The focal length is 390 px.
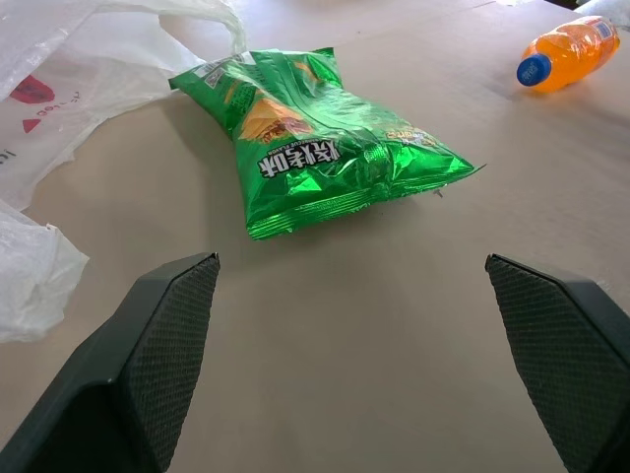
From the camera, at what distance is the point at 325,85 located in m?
0.296

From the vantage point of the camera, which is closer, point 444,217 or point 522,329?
point 522,329

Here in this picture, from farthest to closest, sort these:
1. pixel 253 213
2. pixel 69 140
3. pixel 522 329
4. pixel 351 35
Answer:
pixel 351 35
pixel 69 140
pixel 253 213
pixel 522 329

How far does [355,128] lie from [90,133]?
0.620ft

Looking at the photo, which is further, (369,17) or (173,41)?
(369,17)

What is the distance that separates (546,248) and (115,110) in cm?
31.8

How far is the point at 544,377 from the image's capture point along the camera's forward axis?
0.077 metres

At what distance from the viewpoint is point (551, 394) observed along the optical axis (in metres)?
0.075

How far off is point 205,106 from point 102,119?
0.260ft

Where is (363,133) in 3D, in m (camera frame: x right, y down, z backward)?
(0.028, -0.059, -0.221)

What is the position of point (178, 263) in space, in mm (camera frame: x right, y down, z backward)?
(-32, 6, -93)

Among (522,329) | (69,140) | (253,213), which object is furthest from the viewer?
(69,140)

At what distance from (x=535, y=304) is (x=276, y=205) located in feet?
0.442

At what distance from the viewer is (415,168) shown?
0.219 meters

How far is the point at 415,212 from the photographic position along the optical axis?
0.250 meters

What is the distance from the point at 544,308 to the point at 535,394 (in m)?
0.019

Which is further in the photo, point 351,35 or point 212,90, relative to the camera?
point 351,35

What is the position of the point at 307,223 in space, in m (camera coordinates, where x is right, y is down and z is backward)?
(-0.003, -0.008, -0.209)

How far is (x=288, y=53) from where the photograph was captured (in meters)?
0.304

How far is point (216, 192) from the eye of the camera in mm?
247

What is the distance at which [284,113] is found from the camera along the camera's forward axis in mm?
230

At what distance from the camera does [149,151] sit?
0.268 meters

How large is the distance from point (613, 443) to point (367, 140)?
17.7cm
